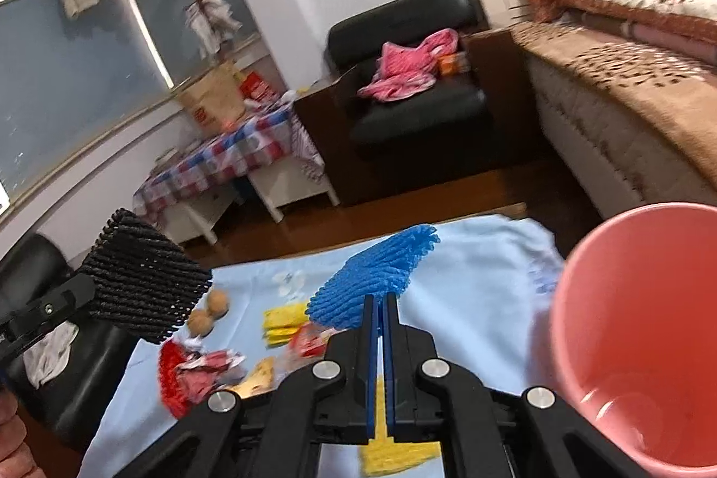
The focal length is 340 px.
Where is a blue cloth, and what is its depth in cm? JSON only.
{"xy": [378, 272], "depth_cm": 14.3}
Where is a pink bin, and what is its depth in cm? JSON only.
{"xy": [644, 350], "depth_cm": 21.0}
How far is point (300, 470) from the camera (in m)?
0.047
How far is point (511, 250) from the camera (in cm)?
29.1
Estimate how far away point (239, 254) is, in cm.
161.9
